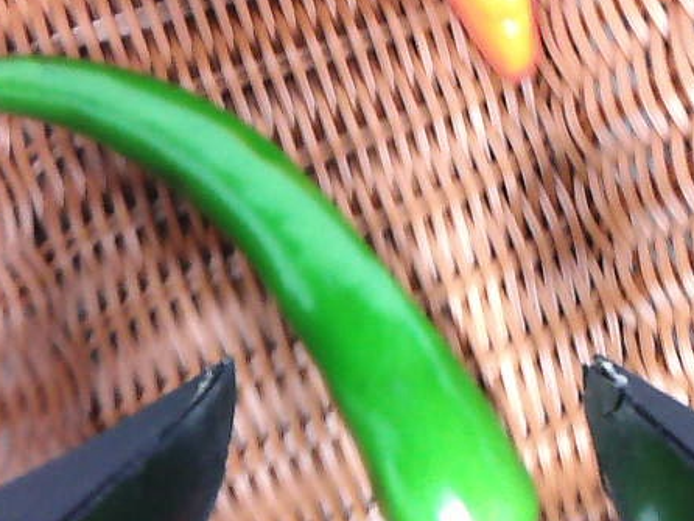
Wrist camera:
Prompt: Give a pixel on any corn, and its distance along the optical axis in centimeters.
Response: I'd need a view that shows the corn, and this one doesn't.

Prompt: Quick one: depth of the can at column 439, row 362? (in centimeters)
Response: There isn't a can in this view.

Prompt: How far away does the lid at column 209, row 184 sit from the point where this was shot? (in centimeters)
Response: I'd need a view that shows the lid, and this one doesn't.

